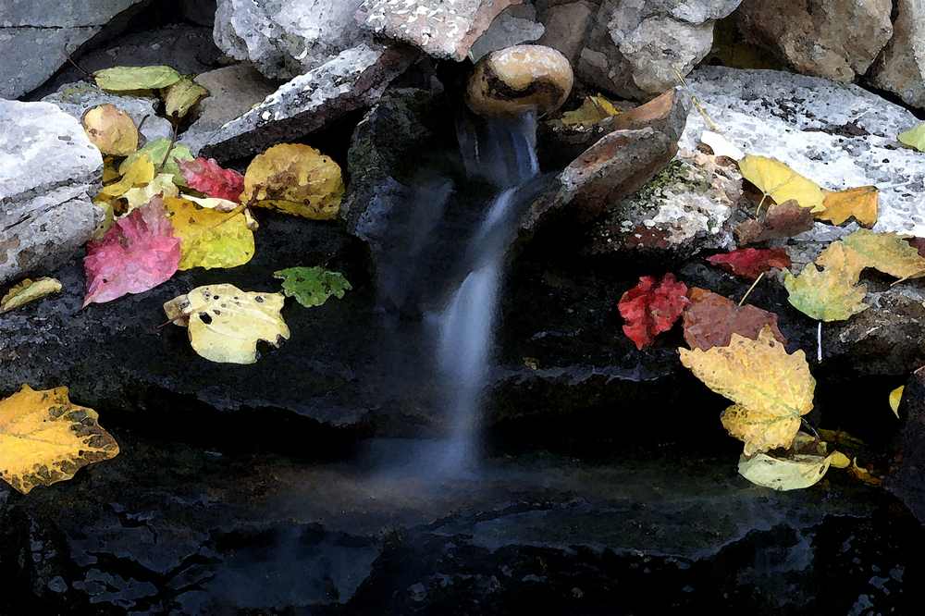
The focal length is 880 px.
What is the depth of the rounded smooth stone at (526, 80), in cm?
256.1
